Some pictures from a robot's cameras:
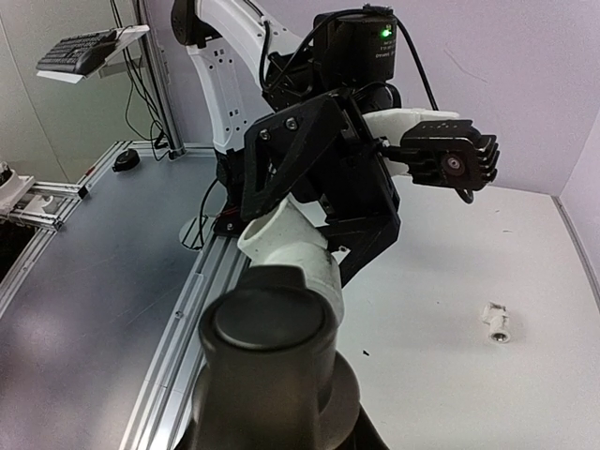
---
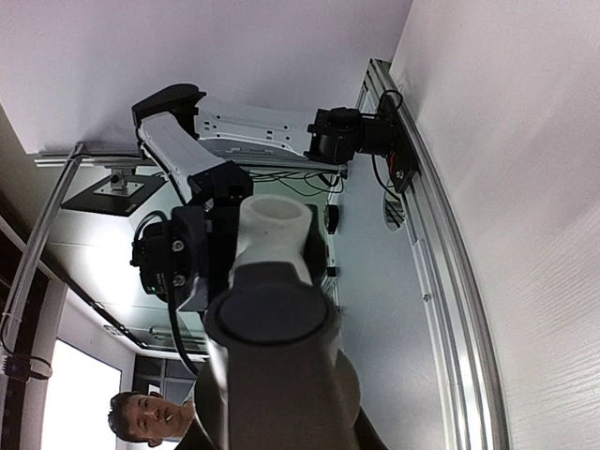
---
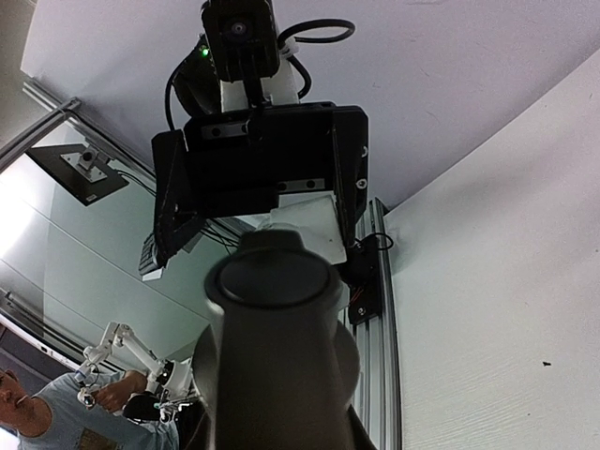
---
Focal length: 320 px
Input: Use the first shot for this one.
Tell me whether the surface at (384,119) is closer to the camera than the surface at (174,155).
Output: yes
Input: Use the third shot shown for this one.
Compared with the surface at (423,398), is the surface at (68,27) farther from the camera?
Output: yes
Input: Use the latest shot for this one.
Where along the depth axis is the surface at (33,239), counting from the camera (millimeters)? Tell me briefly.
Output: Looks like 1697 mm.
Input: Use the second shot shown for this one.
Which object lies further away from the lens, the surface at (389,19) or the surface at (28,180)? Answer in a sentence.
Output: I'd go with the surface at (28,180).
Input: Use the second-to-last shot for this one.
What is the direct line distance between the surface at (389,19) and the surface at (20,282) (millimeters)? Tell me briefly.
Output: ~898 mm
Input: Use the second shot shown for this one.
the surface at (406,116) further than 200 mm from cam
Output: yes
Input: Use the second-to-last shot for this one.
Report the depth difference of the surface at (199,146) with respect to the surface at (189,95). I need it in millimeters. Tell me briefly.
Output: -72 mm.
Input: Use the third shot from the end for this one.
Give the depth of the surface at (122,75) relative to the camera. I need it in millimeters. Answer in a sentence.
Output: Its depth is about 1112 mm.
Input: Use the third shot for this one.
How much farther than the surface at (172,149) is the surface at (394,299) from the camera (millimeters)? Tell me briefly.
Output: Approximately 374 mm.
